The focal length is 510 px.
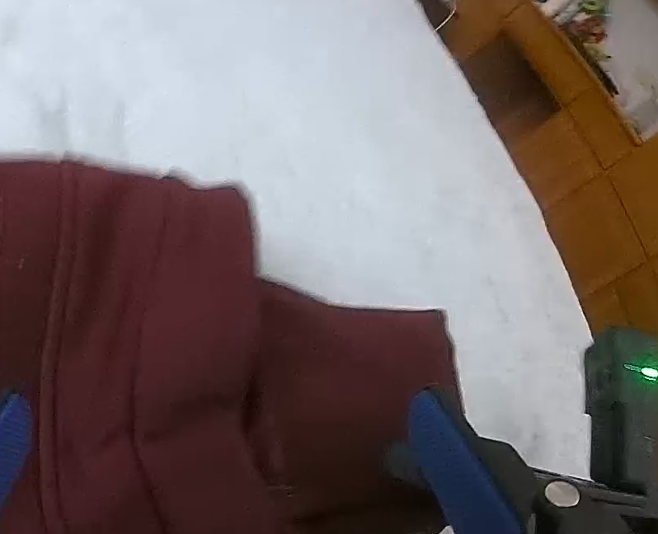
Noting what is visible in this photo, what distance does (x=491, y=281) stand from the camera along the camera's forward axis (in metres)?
0.640

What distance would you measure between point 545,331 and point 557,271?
0.226m

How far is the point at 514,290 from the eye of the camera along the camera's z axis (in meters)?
0.686

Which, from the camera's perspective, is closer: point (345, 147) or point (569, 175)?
point (345, 147)

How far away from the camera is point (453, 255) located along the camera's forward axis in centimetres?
59.9

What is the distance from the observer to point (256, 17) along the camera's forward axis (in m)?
0.580

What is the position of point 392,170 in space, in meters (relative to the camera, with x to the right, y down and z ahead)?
(0.079, -0.115, 0.600)

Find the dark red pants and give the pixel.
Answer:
(24, 348)

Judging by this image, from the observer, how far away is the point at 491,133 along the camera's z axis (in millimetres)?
1044

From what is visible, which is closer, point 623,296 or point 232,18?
point 232,18

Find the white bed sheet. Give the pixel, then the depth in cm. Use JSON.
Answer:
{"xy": [57, 17], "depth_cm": 33.2}

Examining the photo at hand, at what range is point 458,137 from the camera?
0.850 m

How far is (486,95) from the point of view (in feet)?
7.040

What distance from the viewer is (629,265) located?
1.593m

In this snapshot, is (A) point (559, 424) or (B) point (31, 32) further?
(A) point (559, 424)

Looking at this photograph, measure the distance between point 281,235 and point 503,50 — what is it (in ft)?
6.776

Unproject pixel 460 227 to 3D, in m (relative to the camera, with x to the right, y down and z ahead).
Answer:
(0.175, -0.051, 0.652)

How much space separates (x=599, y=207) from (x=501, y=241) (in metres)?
1.221

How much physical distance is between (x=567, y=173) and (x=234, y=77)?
1.664 meters
